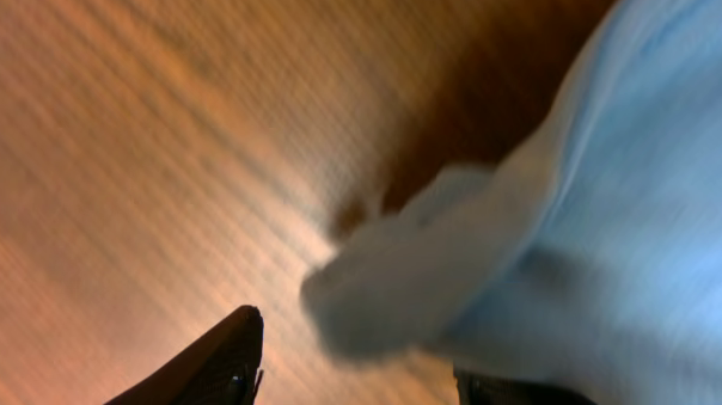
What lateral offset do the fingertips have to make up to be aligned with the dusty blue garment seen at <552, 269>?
Right 5.1 centimetres.

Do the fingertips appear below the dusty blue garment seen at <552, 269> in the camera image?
Yes.

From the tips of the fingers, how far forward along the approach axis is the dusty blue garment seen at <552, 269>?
1.2 centimetres.

